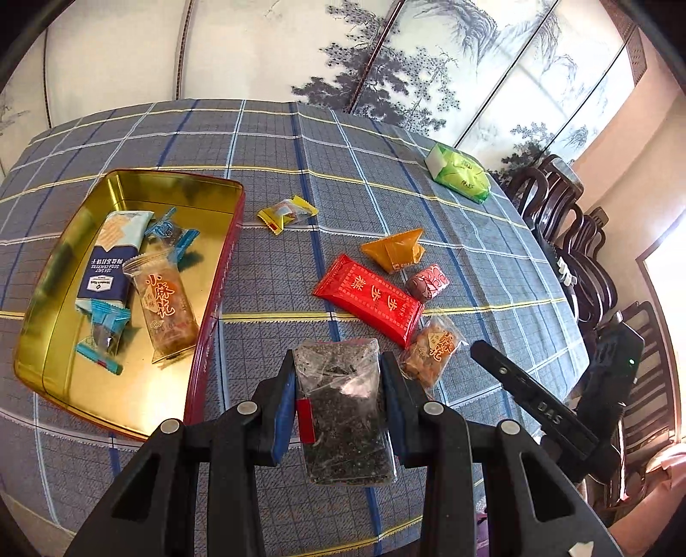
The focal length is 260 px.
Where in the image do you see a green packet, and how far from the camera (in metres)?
[461,175], 0.454 metres

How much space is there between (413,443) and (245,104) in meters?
0.60

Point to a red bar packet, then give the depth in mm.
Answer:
[370,300], 261 mm

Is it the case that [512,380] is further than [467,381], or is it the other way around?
[467,381]

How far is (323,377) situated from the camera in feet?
0.33

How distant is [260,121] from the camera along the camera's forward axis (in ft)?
1.32

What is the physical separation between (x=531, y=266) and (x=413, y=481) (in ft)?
1.65

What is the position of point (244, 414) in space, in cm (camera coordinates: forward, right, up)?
(7.2, -3.0, -3.8)

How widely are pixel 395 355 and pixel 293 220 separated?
184 mm

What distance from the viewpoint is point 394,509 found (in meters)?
0.17

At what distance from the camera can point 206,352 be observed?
0.17 meters

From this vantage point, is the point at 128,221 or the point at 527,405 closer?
the point at 527,405

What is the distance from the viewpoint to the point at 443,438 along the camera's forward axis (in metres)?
0.06

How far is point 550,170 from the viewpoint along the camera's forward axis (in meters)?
0.87

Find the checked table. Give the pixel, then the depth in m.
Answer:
[471, 214], 0.470 m

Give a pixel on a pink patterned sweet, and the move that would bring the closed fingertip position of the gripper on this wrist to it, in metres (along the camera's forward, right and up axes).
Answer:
(428, 282), offset (0.154, 0.098, 0.045)

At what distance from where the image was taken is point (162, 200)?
23.9cm

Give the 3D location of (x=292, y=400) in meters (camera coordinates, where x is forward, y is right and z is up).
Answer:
(0.092, -0.018, -0.041)

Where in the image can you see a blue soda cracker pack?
(114, 261)

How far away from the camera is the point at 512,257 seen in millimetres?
453

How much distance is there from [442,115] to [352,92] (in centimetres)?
35.1

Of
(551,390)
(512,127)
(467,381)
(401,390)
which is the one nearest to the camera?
(401,390)

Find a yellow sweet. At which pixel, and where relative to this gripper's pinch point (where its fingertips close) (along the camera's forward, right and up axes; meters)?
(284, 214), offset (0.136, -0.059, 0.117)
